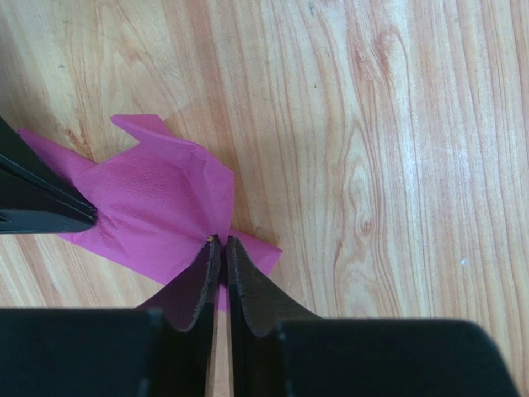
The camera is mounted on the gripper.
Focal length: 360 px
The distance from the fingertips to the paper napkin at pixel (x=154, y=203) is 41 millimetres.
